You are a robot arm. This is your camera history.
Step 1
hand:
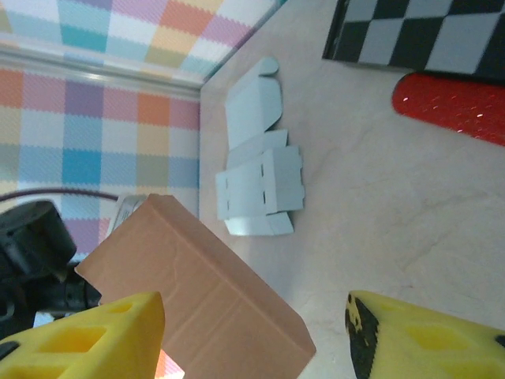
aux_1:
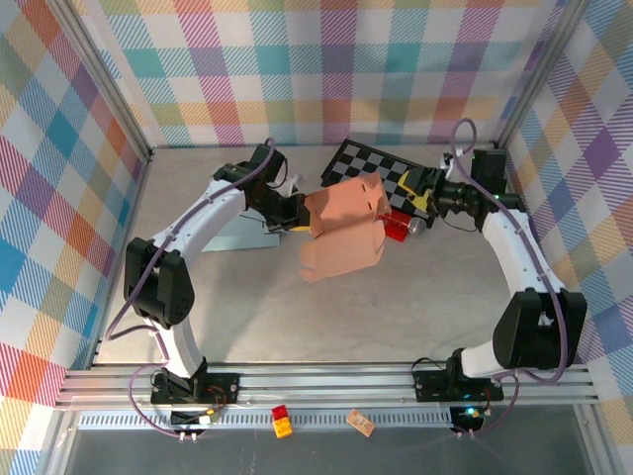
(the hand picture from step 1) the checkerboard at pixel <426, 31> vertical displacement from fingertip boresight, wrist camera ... up 3.1 inches
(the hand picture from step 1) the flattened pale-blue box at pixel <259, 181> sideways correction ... right 0.6 inches
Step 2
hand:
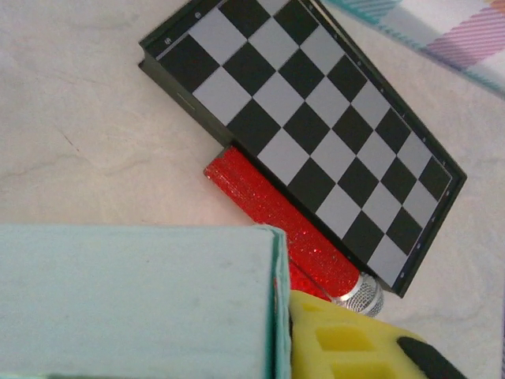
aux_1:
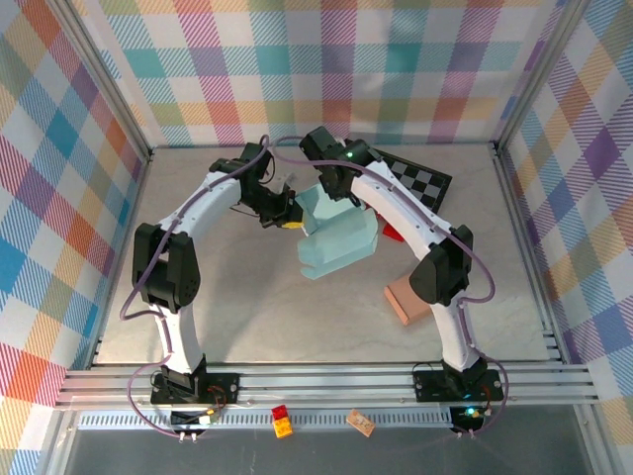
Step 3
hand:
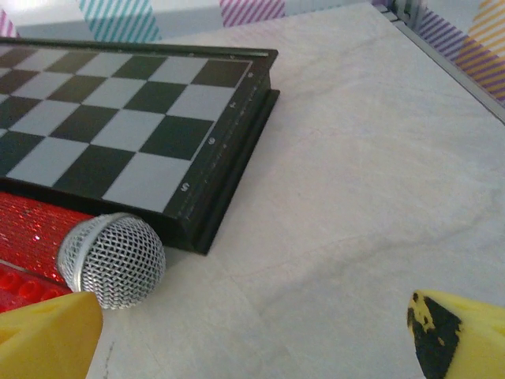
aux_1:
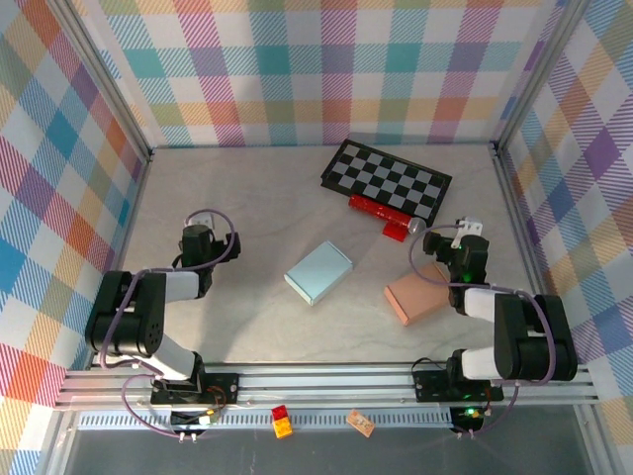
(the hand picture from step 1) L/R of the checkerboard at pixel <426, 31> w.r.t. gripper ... right
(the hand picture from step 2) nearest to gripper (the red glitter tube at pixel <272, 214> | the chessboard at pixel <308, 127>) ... the red glitter tube
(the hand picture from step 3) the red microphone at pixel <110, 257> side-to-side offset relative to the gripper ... left 2.7 inches
